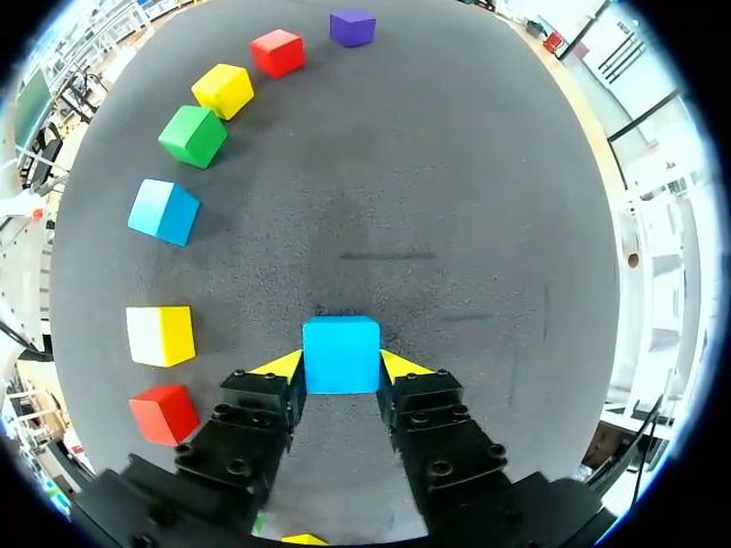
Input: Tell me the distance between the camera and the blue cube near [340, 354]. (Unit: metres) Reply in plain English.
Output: Somewhere near 0.085 m.
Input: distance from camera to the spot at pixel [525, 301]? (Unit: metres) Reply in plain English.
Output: The spot at pixel [525, 301] sits about 0.128 m away.
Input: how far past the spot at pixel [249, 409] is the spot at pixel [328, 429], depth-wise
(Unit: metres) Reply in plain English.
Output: The spot at pixel [328, 429] sits 0.048 m further back.
